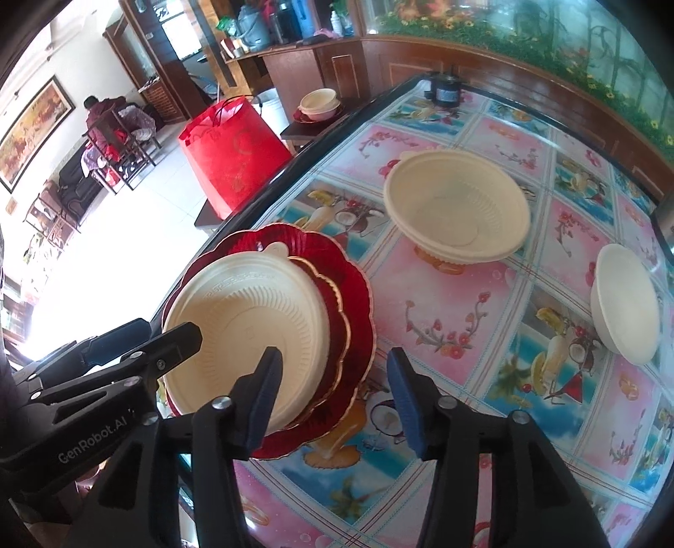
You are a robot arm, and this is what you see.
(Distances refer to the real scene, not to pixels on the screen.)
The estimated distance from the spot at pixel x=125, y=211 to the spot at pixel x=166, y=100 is 74 in.
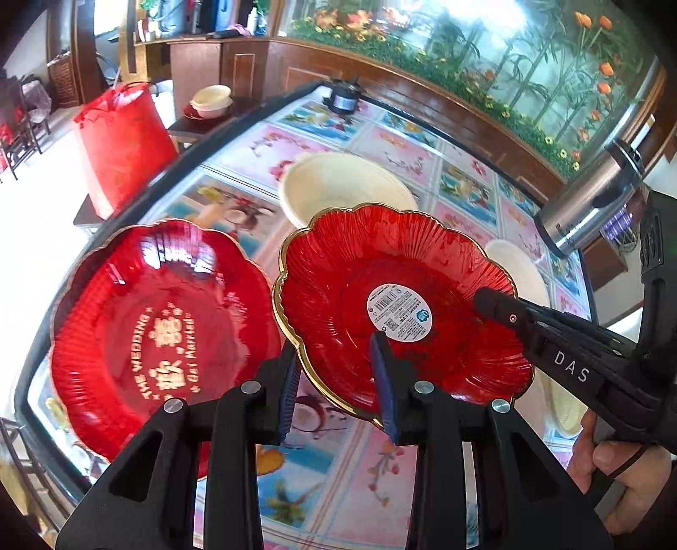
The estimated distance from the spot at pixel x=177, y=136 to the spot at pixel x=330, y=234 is 37 in.
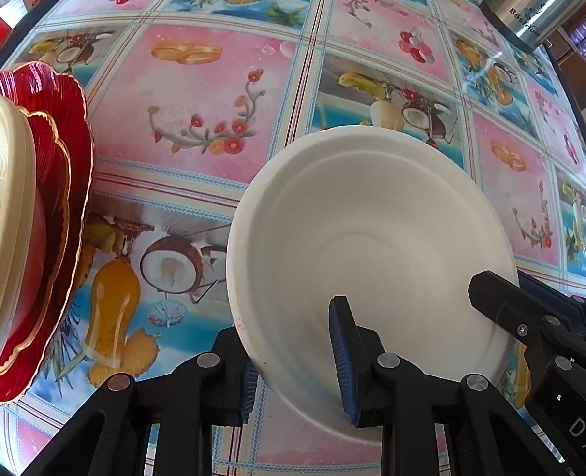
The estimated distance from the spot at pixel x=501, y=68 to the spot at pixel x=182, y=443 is 18 in.
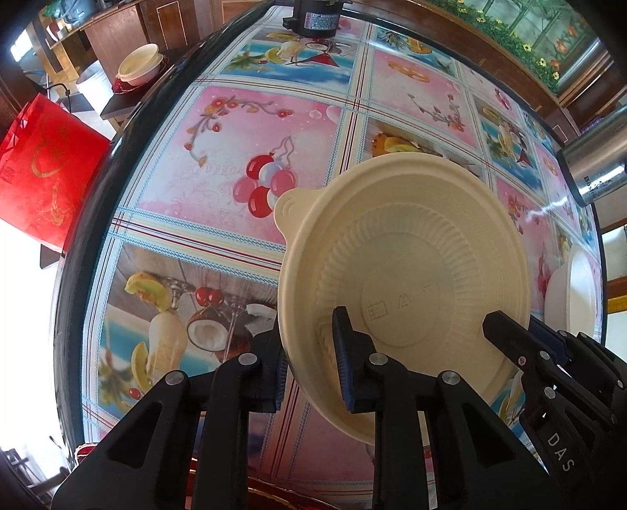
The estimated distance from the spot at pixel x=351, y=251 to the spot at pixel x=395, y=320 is 2 in.
